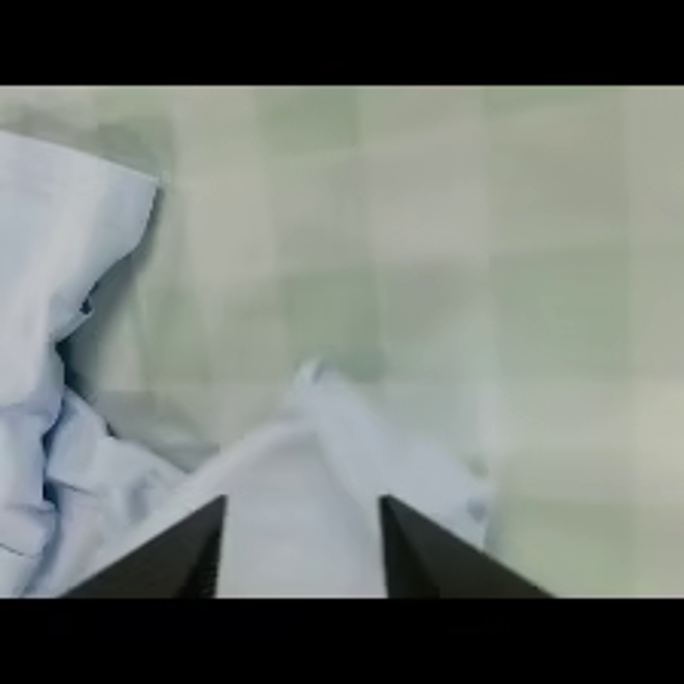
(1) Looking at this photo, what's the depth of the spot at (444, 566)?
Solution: About 14.5 cm.
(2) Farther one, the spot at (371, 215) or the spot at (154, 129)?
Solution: The spot at (154, 129).
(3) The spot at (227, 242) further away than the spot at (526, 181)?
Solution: Yes.
